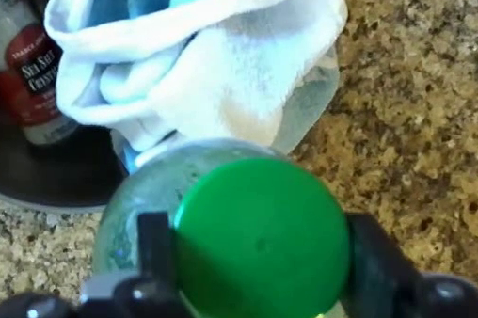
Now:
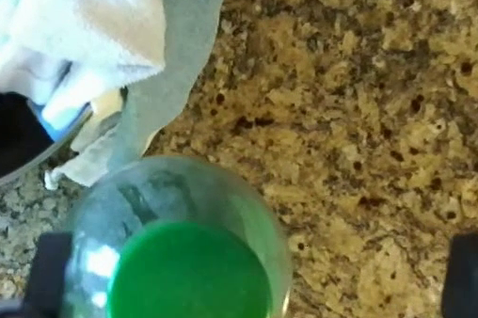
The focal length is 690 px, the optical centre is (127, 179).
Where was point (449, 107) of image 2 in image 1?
[449, 235]
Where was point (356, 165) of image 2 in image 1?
hidden
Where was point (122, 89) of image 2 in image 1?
hidden
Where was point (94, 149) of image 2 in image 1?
hidden
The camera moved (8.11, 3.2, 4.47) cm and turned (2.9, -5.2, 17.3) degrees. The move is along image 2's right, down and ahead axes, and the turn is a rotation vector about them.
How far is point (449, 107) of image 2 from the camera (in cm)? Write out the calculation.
In image 1: (449, 235)
Lens distortion: small
With the camera's turn undone = (449, 235) rotated by (-2.9, 5.2, -17.3) degrees = (536, 160)
Shift in x = 536 - 449 = 87 px
Pixels from centre = 536 - 127 = 409 px
Depth = (focal length * move right - pixels from centre * move ahead) / shift = (690 * 8.11 - 409 * 4.47) / 87 = (5595.9 - 1828.23) / 87 = 3767.67 / 87 = 43.3 cm
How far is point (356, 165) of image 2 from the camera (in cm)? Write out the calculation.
In image 1: hidden, so can't triangulate
Estimated depth: about 42.8 cm
